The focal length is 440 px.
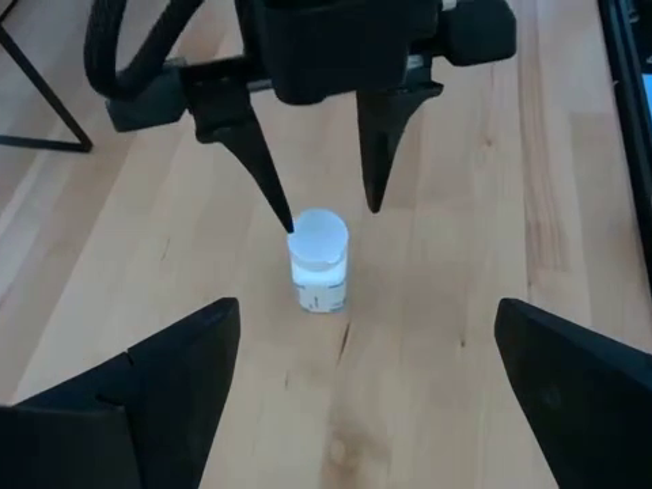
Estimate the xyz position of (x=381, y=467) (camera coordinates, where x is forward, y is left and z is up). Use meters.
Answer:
(0.293, -0.037, -0.150)

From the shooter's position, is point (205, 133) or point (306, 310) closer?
point (205, 133)

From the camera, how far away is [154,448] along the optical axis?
0.068m

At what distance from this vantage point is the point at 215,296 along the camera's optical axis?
0.358 m

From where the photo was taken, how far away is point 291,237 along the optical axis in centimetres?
28.5

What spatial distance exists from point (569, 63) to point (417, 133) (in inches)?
7.73

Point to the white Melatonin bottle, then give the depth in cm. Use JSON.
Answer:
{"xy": [321, 261], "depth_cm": 27.7}

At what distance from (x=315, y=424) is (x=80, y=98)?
0.420m

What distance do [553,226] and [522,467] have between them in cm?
19.7

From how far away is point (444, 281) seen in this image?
1.163ft

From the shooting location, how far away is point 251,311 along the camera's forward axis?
350 millimetres

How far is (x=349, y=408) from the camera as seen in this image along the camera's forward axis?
1.024 ft

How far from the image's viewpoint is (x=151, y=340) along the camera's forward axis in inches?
3.24

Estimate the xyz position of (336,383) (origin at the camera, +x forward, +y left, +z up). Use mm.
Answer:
(321, -7, -102)

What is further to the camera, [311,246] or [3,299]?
[3,299]

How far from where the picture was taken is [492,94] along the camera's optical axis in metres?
0.451

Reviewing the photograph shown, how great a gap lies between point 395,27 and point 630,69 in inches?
17.62

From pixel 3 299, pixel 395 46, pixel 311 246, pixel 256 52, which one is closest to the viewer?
pixel 395 46
